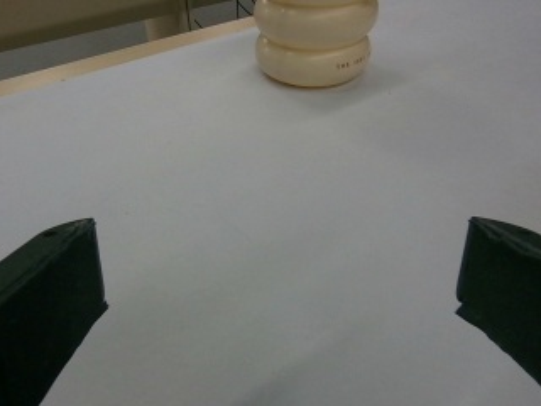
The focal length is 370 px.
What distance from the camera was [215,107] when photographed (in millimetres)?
303

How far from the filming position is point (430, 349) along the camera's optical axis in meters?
0.159

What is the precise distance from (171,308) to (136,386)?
0.036 meters

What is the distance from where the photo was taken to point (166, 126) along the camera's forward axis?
28.3 cm

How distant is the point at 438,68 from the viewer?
356 mm

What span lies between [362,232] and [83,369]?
0.151 meters

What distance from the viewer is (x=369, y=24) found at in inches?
11.88

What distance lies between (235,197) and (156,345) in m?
0.099

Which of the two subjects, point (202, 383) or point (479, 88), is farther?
point (479, 88)

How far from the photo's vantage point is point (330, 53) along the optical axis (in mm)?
301

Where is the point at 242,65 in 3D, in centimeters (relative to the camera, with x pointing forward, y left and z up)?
(36.2, 2.8, 13.7)

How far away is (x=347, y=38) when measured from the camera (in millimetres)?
294

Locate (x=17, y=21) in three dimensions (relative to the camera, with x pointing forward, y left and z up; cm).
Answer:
(137.4, 99.2, 71.4)

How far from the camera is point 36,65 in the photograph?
1576 mm

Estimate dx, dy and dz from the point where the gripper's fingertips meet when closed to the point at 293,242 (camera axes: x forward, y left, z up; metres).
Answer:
(0.087, -0.009, -0.014)

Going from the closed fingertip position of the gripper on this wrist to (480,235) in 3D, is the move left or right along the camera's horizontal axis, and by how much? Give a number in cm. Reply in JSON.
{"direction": "right", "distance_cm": 4.2}

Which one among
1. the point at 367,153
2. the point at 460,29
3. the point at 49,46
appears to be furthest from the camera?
the point at 49,46

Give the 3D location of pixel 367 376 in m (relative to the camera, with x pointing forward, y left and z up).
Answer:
(0.150, -0.039, -0.070)

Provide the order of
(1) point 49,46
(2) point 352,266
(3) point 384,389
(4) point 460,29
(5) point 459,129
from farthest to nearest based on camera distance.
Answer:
1. (1) point 49,46
2. (4) point 460,29
3. (5) point 459,129
4. (2) point 352,266
5. (3) point 384,389

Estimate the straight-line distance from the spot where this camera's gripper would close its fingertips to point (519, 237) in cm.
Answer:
6.0

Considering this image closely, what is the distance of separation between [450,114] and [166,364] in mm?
273

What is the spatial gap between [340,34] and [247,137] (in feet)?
0.368

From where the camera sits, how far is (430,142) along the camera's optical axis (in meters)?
0.269

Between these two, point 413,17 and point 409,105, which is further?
point 413,17

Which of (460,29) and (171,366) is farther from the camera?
(460,29)

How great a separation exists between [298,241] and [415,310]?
6.6cm

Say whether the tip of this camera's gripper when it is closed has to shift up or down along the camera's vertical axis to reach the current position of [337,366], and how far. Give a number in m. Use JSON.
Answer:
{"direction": "down", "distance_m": 0.060}
